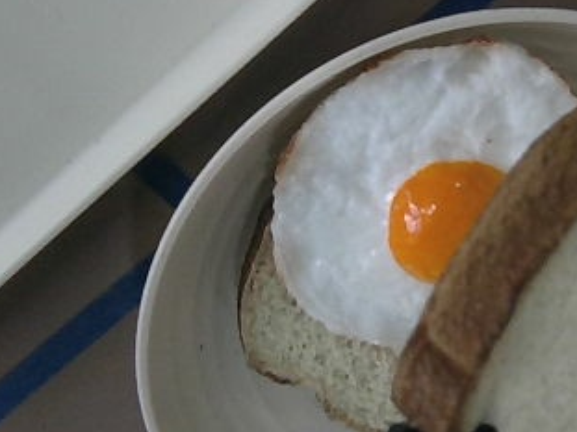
- Say the depth of the spot at (407,203).
a: 218 mm
b: 336 mm
- a
- Say the depth of the spot at (333,351).
a: 249 mm
b: 461 mm
- a
- Say the depth of the spot at (381,56).
a: 209 mm
b: 335 mm
c: 130 mm
- a
- Say the depth of the spot at (305,62).
a: 144 mm
b: 90 mm
c: 57 mm
d: 231 mm
- d
- Say the depth of the spot at (56,2).
a: 219 mm
b: 124 mm
- a
